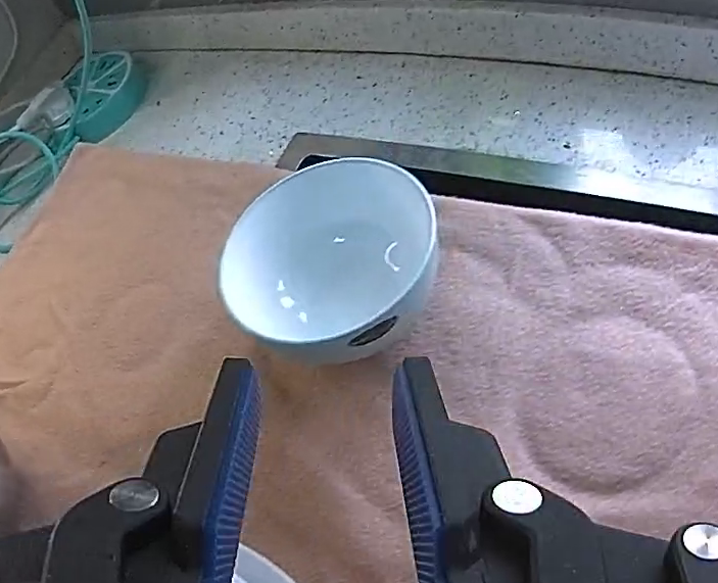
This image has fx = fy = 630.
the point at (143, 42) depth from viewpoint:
0.622 meters.
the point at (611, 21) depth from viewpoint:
0.377 meters.
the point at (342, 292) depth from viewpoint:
0.324 meters.
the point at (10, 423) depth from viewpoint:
0.382 meters.
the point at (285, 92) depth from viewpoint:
0.515 meters.
